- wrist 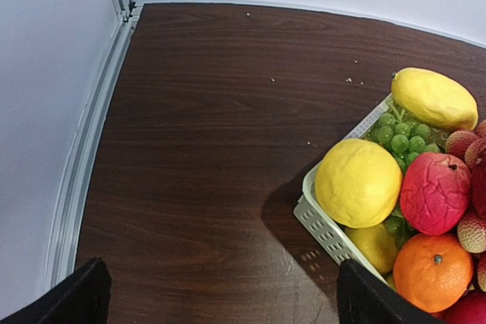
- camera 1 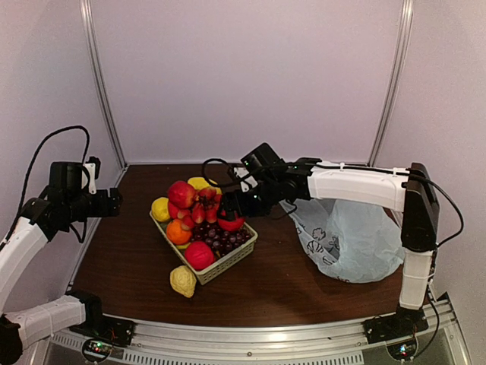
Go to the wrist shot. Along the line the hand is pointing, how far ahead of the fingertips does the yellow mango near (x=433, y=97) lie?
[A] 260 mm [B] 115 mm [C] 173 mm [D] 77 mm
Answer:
C
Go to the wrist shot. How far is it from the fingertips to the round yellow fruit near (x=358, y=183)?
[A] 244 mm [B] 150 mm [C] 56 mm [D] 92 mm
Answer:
B
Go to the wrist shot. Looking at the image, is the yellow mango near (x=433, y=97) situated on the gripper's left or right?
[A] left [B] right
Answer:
B
